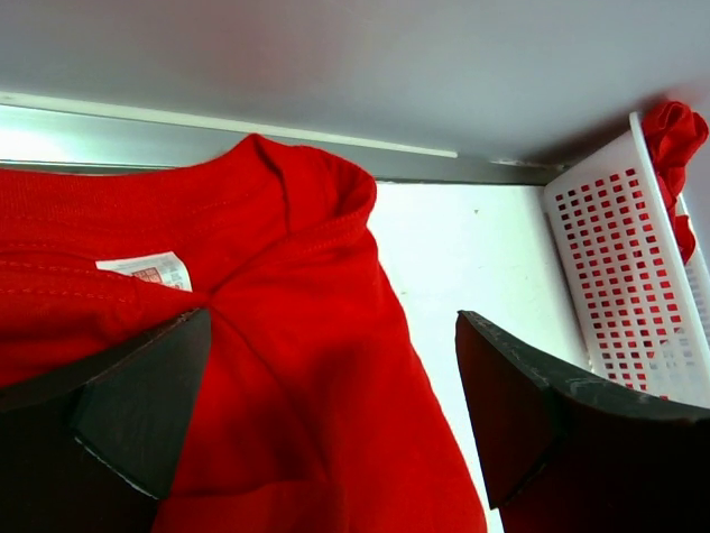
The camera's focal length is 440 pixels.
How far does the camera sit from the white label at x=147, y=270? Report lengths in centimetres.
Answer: 15.5
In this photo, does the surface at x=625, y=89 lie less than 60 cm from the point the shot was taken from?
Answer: yes
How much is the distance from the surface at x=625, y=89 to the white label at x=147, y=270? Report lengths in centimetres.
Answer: 35.7
